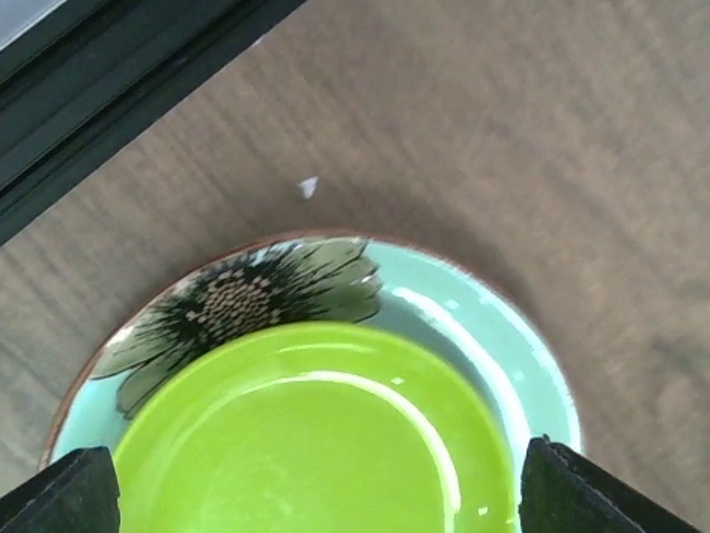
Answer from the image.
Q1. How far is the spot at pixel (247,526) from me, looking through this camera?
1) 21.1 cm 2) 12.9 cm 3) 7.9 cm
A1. 1

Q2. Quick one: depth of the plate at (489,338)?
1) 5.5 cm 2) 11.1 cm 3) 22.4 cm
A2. 3

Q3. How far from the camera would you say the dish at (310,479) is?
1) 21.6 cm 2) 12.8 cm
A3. 1

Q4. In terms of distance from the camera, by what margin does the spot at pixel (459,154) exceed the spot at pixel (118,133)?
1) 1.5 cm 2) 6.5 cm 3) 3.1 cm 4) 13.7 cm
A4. 3

